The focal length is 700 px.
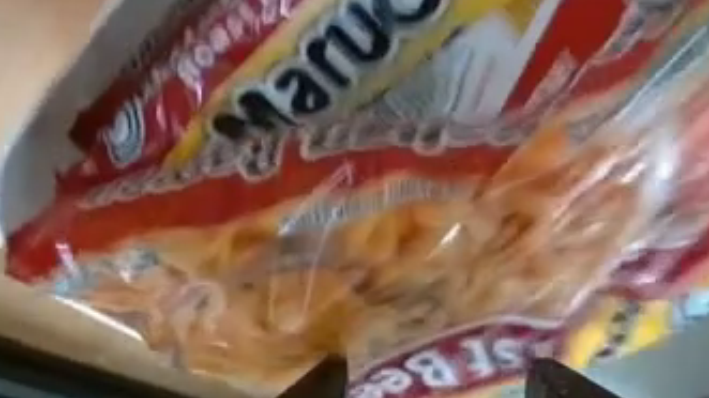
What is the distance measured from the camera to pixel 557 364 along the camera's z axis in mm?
100

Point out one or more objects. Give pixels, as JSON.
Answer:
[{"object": "red packet", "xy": [427, 127]}]

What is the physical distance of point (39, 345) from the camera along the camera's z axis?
255 mm

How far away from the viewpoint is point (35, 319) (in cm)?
24.9

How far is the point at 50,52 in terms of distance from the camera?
0.21 metres
